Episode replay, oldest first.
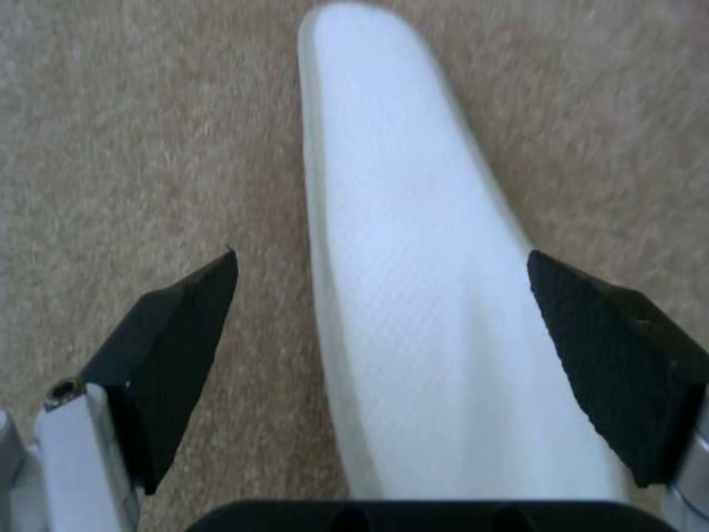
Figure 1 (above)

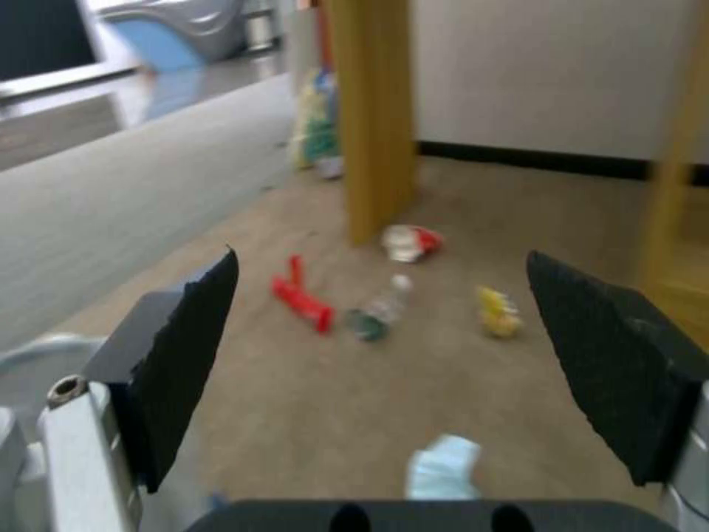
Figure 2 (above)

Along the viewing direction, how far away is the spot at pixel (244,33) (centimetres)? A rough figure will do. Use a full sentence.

From where the picture was taken, the spot at pixel (244,33) is about 554 centimeters away.

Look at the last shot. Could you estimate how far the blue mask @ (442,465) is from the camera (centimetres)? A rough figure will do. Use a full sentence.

The blue mask @ (442,465) has a depth from the camera of 49 centimeters.

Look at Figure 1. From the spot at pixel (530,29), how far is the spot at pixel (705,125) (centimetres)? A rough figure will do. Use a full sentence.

The actual distance between the spot at pixel (530,29) and the spot at pixel (705,125) is close to 11 centimeters.

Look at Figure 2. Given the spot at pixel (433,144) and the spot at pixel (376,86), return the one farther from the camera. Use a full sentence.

Of the spot at pixel (433,144) and the spot at pixel (376,86), the more remote from the camera is the spot at pixel (433,144).

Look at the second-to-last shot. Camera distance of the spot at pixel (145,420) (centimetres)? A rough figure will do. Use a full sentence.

From the lens, the spot at pixel (145,420) is about 7 centimeters away.

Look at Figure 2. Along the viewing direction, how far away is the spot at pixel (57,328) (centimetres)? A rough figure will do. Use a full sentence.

Seen from the camera, the spot at pixel (57,328) lies at a depth of 97 centimeters.

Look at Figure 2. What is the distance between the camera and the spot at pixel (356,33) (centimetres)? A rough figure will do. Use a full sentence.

The camera is separated from the spot at pixel (356,33) by 89 centimeters.

